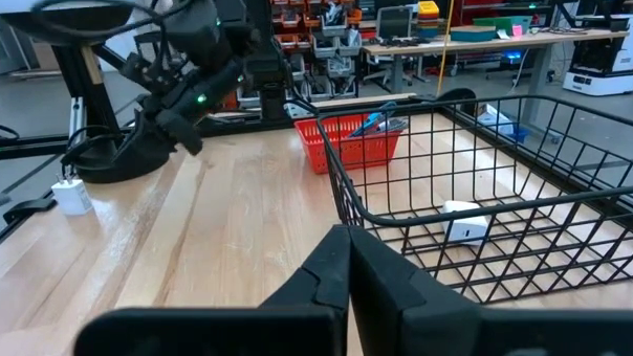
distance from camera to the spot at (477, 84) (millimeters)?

3810 millimeters

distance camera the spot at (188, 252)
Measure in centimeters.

37.6 centimeters

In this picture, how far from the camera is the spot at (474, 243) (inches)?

14.1 inches

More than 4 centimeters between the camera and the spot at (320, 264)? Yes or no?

Yes

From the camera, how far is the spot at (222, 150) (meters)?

0.642 meters

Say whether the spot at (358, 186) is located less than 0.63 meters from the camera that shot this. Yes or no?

Yes

